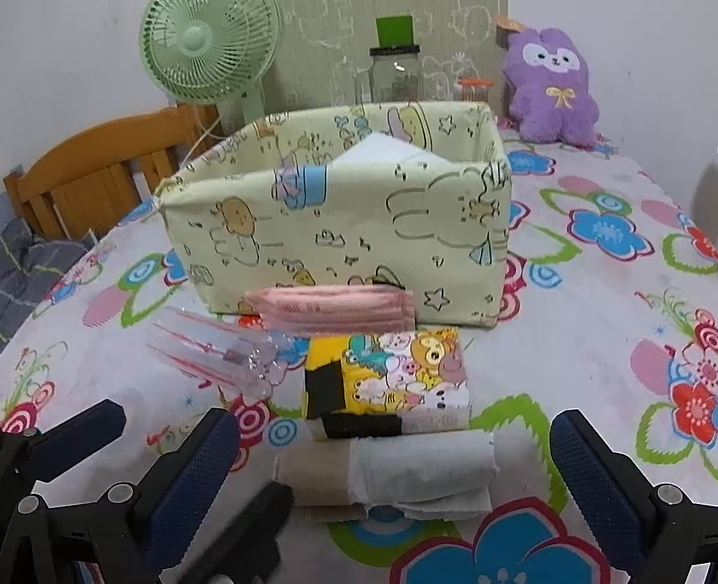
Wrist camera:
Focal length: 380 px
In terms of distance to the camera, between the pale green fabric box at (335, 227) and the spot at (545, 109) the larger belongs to the spot at (545, 109).
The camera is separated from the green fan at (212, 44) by 0.389 m.
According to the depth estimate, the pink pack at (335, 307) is 0.197 m from the camera.
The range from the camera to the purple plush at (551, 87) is 0.426 m.
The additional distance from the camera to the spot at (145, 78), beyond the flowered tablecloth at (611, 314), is 0.433 m.
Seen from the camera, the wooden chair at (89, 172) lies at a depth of 0.780 m.
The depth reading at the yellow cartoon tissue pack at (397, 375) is 0.163 m.
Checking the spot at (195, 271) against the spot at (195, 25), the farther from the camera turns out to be the spot at (195, 25).
